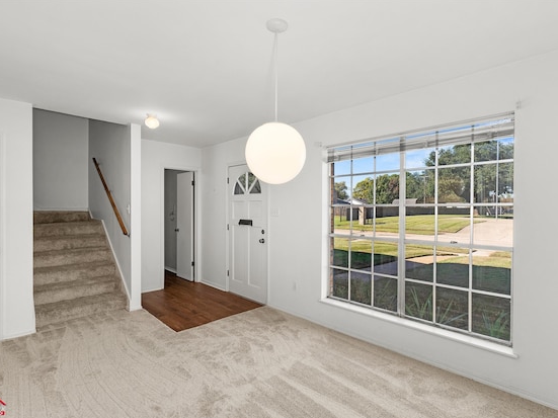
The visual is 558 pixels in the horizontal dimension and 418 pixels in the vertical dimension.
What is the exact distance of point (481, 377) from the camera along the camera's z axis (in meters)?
2.50

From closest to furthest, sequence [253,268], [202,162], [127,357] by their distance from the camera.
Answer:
[127,357] < [253,268] < [202,162]

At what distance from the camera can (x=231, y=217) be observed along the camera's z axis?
522cm

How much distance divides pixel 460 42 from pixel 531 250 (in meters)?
1.61

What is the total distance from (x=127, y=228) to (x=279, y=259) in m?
2.17

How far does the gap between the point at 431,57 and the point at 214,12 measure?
161cm

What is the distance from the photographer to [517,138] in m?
2.38

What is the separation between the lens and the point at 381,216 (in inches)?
132

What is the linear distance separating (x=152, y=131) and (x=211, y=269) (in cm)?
256

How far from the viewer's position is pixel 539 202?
2284 millimetres

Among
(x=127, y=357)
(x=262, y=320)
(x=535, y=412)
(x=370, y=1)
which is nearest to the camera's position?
(x=370, y=1)

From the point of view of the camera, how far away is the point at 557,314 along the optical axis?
219 cm

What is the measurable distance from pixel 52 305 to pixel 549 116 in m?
5.39

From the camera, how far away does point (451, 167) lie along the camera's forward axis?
9.33 ft

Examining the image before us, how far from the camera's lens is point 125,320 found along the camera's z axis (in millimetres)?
3785

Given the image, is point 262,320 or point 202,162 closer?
point 262,320

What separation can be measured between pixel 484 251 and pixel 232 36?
268 centimetres

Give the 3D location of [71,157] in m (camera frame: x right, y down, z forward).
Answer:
(-3.78, -0.94, 5.60)

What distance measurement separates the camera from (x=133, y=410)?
213cm

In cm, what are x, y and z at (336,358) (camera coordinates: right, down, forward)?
(54, 141, 288)

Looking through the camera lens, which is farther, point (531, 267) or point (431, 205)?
point (431, 205)

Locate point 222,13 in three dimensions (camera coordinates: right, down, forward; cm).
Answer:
(-33, -114, 181)

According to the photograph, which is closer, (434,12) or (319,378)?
(434,12)
